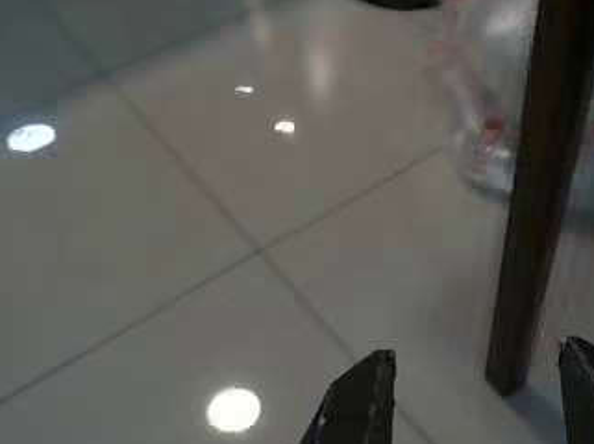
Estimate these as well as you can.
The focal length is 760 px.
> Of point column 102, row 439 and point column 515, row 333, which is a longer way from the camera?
point column 102, row 439
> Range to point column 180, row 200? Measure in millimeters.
about 1217 millimeters
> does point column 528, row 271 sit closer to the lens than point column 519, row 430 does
yes
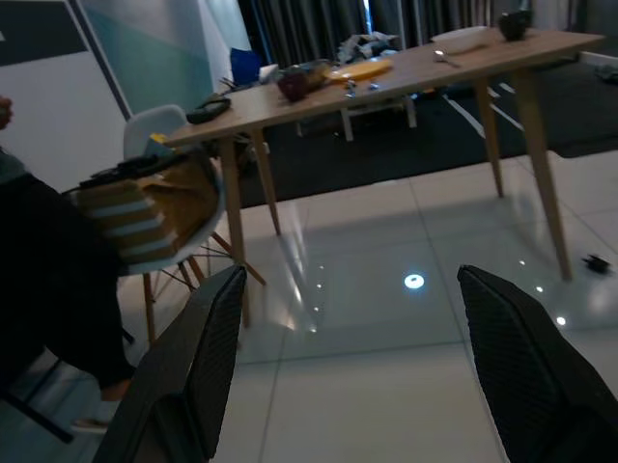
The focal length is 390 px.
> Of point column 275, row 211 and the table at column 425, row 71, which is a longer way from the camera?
point column 275, row 211
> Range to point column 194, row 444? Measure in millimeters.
about 71 millimeters
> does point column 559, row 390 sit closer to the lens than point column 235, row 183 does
yes
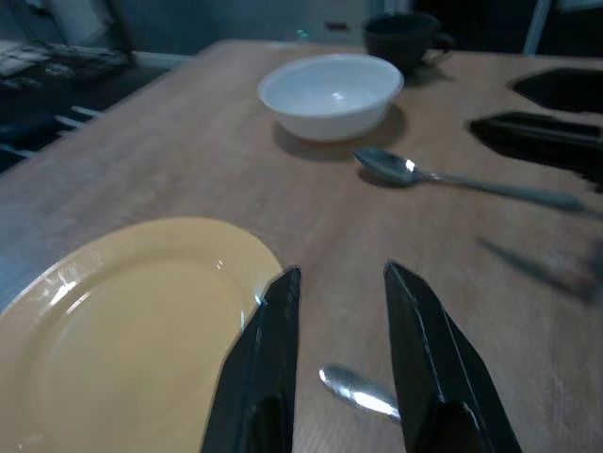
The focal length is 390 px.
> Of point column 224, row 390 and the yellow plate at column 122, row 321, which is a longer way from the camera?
the yellow plate at column 122, row 321
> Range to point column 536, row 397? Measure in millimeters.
about 198 millimeters
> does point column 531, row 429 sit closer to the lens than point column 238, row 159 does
yes
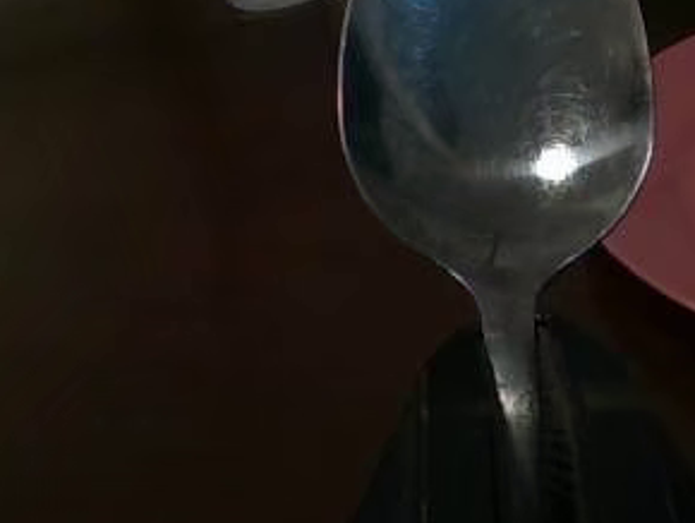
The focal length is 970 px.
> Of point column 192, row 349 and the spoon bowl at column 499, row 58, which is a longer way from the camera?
point column 192, row 349
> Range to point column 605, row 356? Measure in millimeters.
about 92 millimeters
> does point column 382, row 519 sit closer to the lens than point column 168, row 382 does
yes
